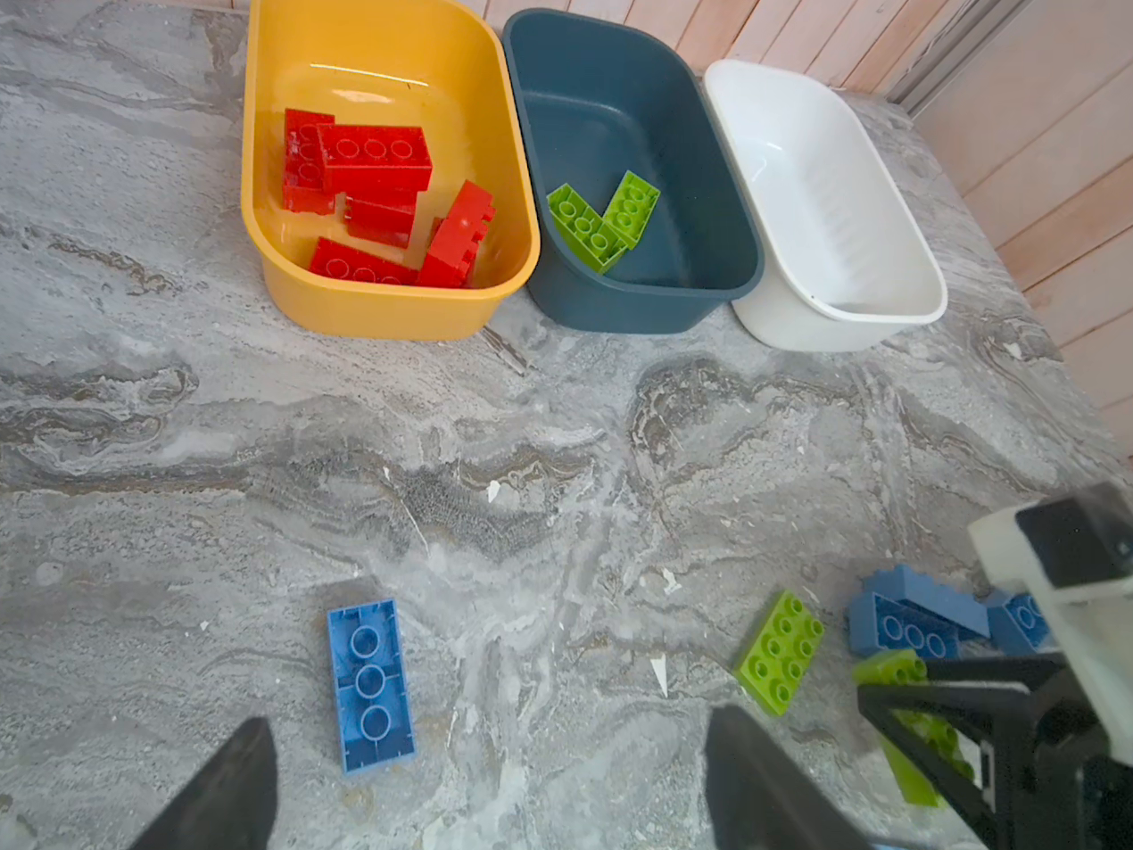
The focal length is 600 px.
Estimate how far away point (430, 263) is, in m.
0.336
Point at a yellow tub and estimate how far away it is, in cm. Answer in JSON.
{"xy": [363, 48], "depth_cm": 43.6}
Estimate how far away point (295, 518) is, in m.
0.309
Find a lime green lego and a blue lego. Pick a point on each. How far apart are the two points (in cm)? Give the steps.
Lime green lego: at (780, 655), depth ≈ 34.3 cm
Blue lego: at (376, 725), depth ≈ 26.8 cm
Gap across the image ≈ 21.6 cm
Depth gap = 34.3 - 26.8 = 7.5 cm
Distance = √(gap across the image² + depth gap²) = √(21.6² + 7.5²) = 22.9 cm
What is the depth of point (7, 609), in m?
0.258
